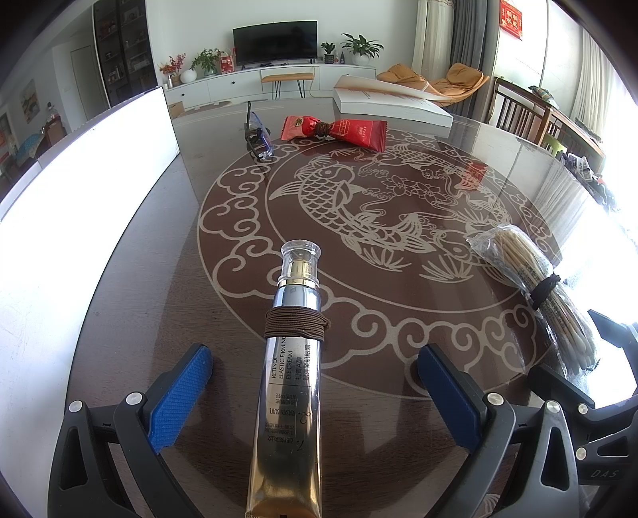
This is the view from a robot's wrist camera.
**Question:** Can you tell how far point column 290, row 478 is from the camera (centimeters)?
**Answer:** 7 cm.

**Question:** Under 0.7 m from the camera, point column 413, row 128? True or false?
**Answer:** True.

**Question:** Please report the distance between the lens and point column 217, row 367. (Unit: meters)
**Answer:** 0.11 m.

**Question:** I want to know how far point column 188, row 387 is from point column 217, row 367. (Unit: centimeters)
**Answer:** 3 cm.

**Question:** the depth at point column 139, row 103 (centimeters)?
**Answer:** 16 cm.

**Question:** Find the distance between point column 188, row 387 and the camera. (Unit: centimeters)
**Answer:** 8 cm.

